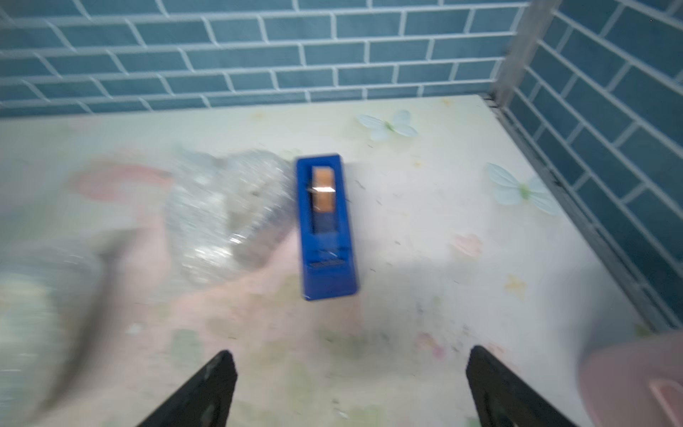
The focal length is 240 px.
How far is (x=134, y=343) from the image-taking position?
0.250 metres

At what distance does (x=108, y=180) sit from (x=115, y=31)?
0.250 meters

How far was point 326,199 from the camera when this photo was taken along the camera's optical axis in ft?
0.889

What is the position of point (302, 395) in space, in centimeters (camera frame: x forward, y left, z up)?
(22.4, 3.7, -15.4)

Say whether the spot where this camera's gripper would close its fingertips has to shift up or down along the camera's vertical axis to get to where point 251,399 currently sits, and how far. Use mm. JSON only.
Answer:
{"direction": "down", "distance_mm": 107}

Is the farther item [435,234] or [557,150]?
[557,150]

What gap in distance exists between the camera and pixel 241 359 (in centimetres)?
24.1

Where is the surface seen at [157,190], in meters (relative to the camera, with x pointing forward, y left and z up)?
(0.375, 0.289, 0.041)

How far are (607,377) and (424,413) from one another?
0.181 meters

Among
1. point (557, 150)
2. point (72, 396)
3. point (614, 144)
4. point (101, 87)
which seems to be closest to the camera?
point (72, 396)

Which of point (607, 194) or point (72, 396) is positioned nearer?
point (72, 396)

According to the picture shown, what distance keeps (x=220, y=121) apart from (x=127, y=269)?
30.1cm

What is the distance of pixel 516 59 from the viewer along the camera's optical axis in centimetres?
46.9

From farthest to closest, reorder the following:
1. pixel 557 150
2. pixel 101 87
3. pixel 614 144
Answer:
pixel 101 87 > pixel 557 150 > pixel 614 144

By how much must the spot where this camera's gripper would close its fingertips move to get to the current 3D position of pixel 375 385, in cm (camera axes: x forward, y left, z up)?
(13.2, -3.1, -9.8)

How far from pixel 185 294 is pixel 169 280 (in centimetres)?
3.1

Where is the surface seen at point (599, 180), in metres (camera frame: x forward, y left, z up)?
(0.358, -0.386, 0.053)

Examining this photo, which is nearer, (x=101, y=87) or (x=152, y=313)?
(x=152, y=313)

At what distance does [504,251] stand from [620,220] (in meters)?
0.188

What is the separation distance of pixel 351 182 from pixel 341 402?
26.3cm

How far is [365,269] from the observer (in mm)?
293

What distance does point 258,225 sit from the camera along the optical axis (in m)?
0.256

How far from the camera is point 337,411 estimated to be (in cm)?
21.6

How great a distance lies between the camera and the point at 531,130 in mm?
462

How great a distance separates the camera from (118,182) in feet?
1.271

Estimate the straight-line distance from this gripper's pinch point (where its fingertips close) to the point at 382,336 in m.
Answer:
0.174

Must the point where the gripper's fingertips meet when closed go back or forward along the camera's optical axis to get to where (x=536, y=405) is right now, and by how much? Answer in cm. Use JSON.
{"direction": "back", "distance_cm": 3.1}
